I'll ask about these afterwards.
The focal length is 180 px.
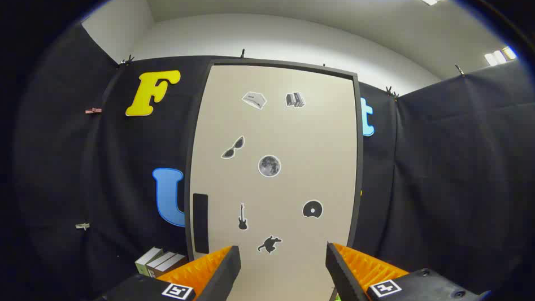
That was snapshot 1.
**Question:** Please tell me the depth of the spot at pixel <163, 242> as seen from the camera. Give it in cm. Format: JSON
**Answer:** {"result_cm": 76.2}

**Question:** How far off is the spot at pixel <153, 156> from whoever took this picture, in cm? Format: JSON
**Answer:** {"result_cm": 85.1}

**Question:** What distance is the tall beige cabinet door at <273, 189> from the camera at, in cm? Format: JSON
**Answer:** {"result_cm": 37.2}

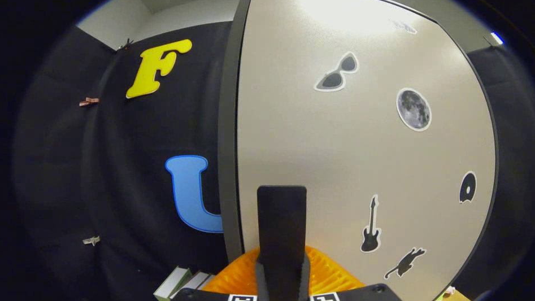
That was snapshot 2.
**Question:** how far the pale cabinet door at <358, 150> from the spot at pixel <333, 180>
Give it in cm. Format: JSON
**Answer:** {"result_cm": 3.8}

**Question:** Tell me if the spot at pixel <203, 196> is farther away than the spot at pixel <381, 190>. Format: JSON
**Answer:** {"result": true}

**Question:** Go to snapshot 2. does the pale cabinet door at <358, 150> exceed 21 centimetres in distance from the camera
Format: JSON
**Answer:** {"result": false}

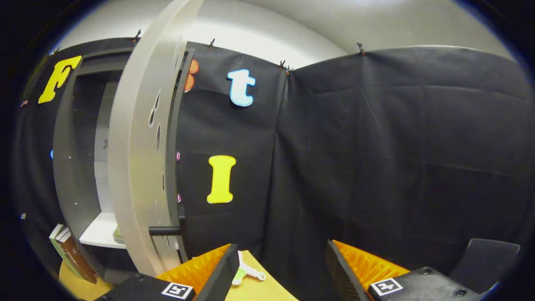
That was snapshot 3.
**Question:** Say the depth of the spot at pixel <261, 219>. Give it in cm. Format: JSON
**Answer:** {"result_cm": 116.8}

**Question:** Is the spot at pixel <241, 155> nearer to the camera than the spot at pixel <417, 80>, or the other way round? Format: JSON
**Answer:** {"result": "spot at pixel <417, 80>"}

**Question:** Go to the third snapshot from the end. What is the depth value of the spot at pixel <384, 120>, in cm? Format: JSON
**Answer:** {"result_cm": 102.4}

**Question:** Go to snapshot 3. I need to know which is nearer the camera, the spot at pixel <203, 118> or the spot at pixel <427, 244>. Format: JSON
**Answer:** {"result": "spot at pixel <427, 244>"}

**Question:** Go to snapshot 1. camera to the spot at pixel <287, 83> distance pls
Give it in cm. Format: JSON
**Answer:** {"result_cm": 41.6}

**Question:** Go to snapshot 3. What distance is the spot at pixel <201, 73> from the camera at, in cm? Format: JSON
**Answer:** {"result_cm": 95.7}

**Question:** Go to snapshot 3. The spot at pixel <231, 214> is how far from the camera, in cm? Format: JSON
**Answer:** {"result_cm": 106.6}

